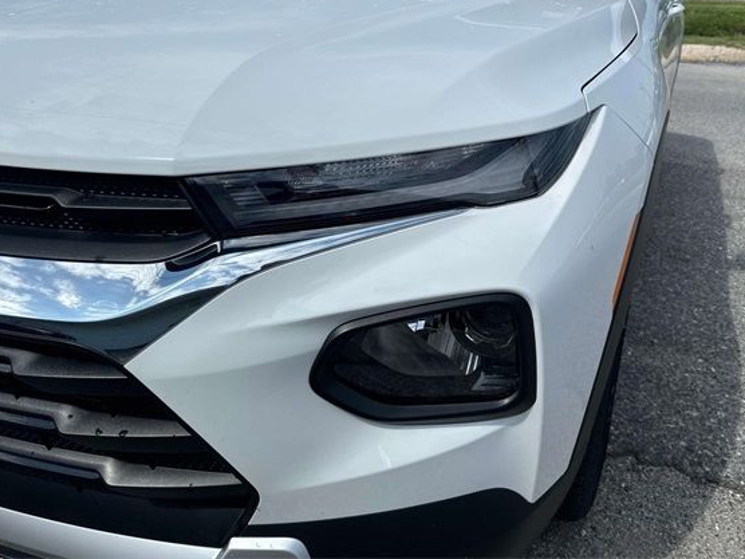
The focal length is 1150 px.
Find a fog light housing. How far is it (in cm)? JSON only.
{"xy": [434, 362], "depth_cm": 136.3}
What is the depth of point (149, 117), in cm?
135.2
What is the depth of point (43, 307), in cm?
131.8
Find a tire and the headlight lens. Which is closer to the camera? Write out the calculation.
Tire: pixel (592, 453), depth ≈ 165.3 cm
Headlight lens: pixel (385, 185), depth ≈ 136.4 cm
Depths: 136.4 < 165.3
Closer: headlight lens
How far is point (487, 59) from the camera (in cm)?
148.7
